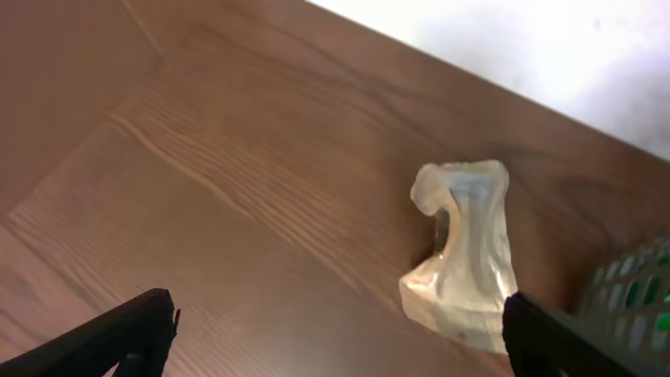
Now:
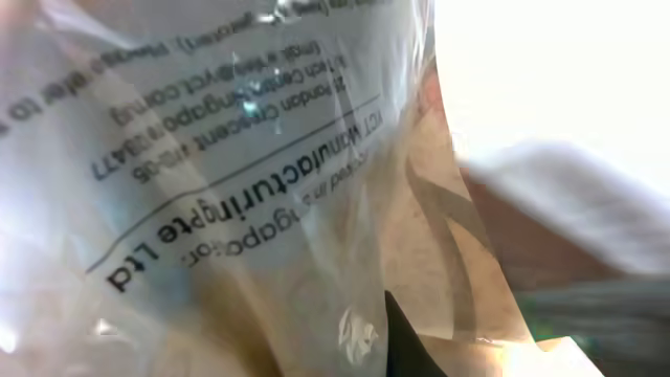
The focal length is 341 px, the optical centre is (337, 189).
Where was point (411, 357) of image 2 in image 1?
on the gripper
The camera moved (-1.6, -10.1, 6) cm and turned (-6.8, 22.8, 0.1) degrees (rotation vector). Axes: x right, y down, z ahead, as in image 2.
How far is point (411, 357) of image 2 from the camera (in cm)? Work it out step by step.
In image 1: it moves with the camera, so can't triangulate
Depth ~ 5.8 cm
